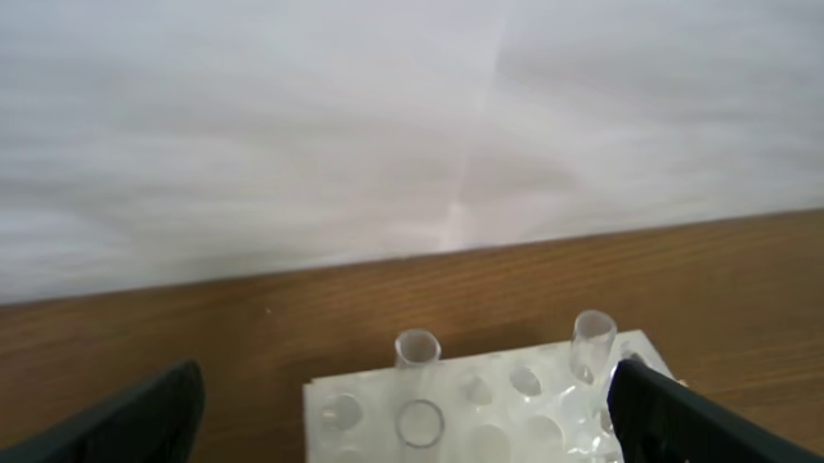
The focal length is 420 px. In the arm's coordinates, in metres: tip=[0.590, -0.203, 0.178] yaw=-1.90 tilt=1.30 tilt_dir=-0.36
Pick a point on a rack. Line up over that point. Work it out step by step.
Rack: pixel (496, 401)
Spot straight below the gripper: below the picture
Error right in the picture: about 0.048 m
Error up in the picture: about 0.042 m
Picture right, in the arm's axes = (cos(yaw), sin(yaw)) = (cos(-1.90), sin(-1.90)) = (-0.323, -0.946)
Picture up, in the arm's axes = (-sin(yaw), cos(yaw)) = (0.946, -0.323)
Move = error right * picture right + error up * picture up = 0.048 * (-0.323, -0.946) + 0.042 * (0.946, -0.323) = (0.024, -0.059) m
New position = tip + move = (0.590, -0.203) + (0.024, -0.059) = (0.614, -0.262) m
Distance to move = sqrt(0.024^2 + (-0.059)^2) = 0.064 m
Lined up already (within 0.02 m)? 0.064 >= 0.02, so no
